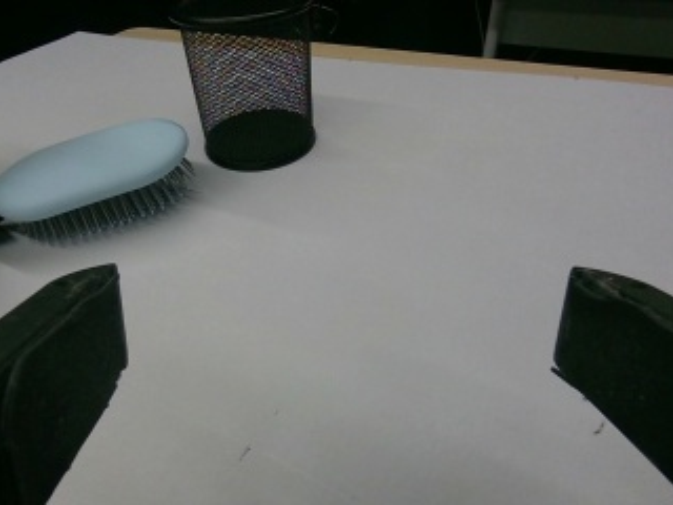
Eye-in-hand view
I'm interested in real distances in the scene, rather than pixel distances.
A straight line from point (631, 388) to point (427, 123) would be 299 millimeters long.
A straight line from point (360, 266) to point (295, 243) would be 41 millimeters long.
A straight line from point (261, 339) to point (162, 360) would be 45 millimeters long.
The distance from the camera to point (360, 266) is 240 millimeters.
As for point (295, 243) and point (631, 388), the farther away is point (295, 243).
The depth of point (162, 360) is 199 millimeters.
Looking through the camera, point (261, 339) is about 206 millimeters away.
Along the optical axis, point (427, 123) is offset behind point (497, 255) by 108 millimeters.
